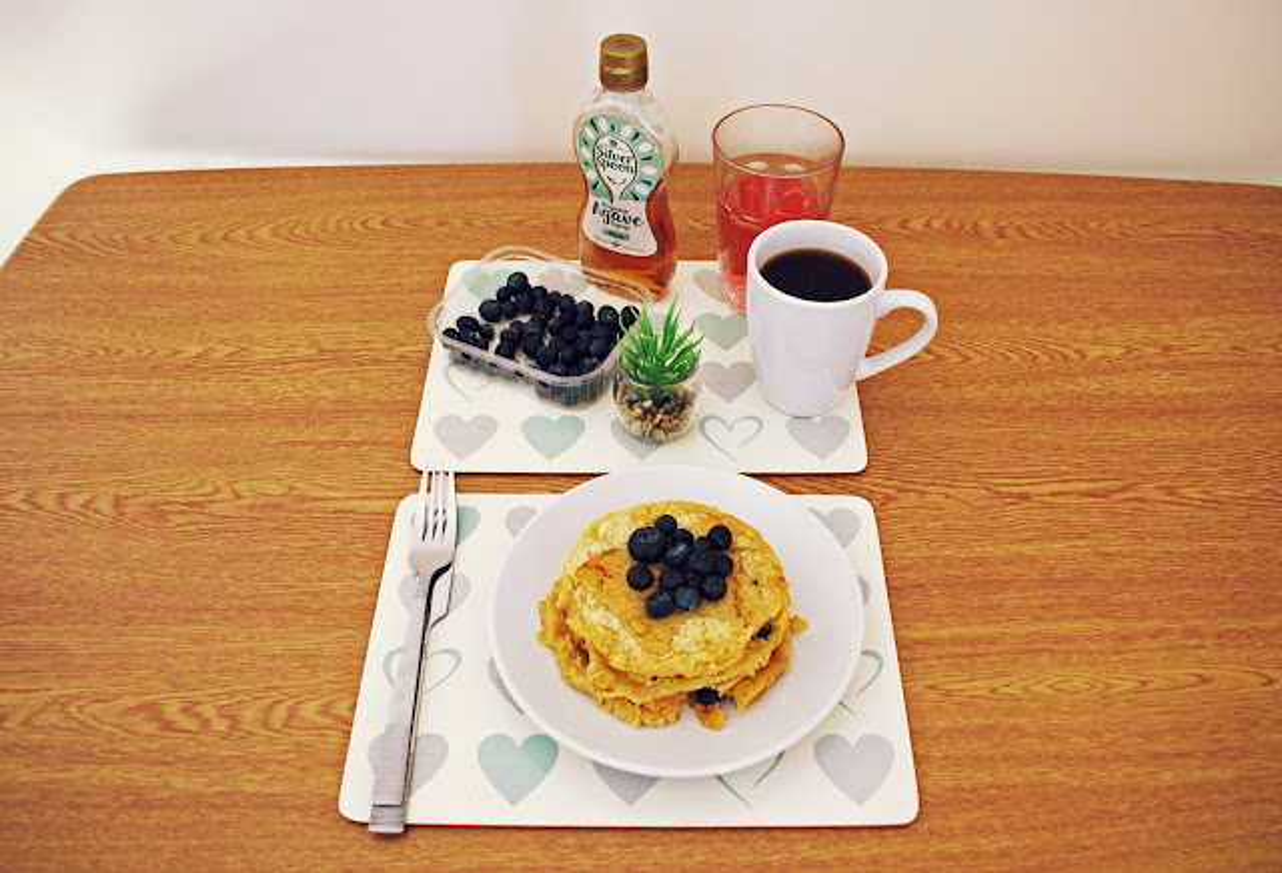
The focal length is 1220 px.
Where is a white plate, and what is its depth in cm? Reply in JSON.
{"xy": [684, 739], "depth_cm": 60.1}
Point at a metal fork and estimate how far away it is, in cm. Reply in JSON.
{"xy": [413, 649], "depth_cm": 63.7}
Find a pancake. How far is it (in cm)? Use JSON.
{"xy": [676, 639], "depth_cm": 60.4}
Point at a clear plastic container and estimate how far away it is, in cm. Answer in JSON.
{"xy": [551, 281], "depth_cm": 83.8}
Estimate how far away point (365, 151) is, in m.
0.995
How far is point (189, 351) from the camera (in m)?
0.795
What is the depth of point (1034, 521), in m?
0.707
